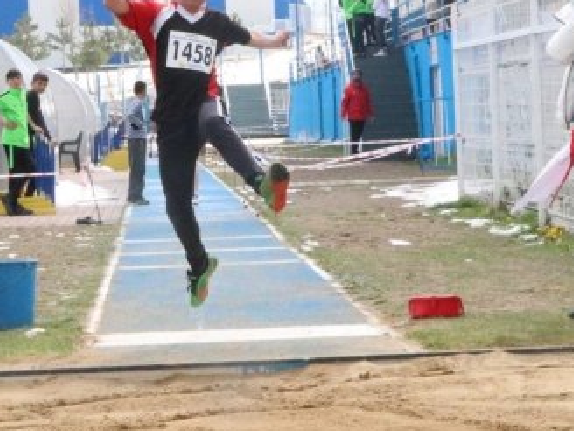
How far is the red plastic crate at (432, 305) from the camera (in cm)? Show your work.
Endpoints: (407, 308), (463, 305)
Actual size ≈ 34.3 cm
Size in pixels = √((463 - 407)² + (308 - 305)²) = 56 px
Focal length ≈ 1690 px
Depth = focal length · actual size / size in pixels = 1690 · 34.3 / 56 = 1035.1 cm
